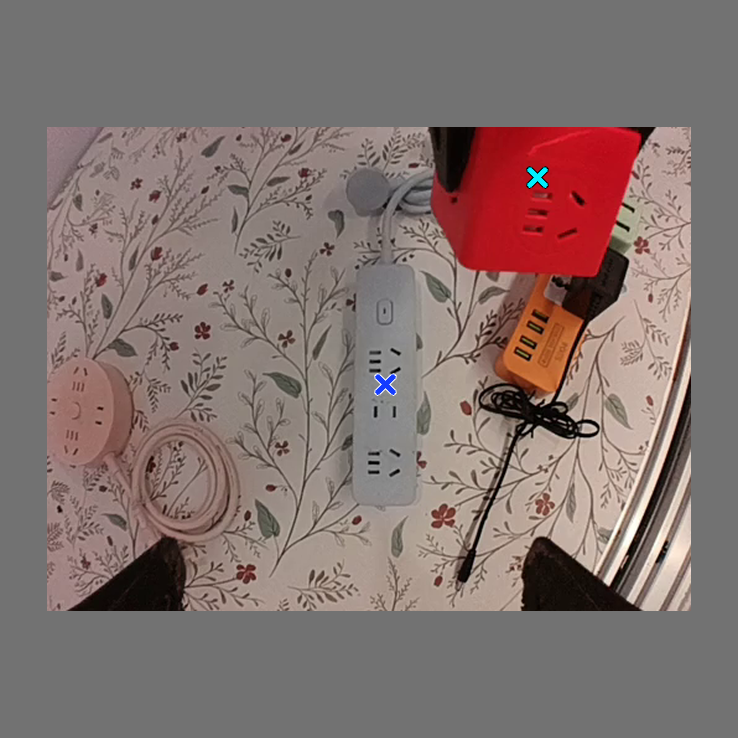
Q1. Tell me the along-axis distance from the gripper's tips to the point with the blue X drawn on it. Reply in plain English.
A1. 19.2 centimeters from the fingertips.

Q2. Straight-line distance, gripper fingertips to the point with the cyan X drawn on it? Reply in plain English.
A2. 12.5 centimeters.

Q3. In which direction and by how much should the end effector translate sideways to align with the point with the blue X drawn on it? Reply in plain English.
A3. My estimate is 2.1 centimeters right.

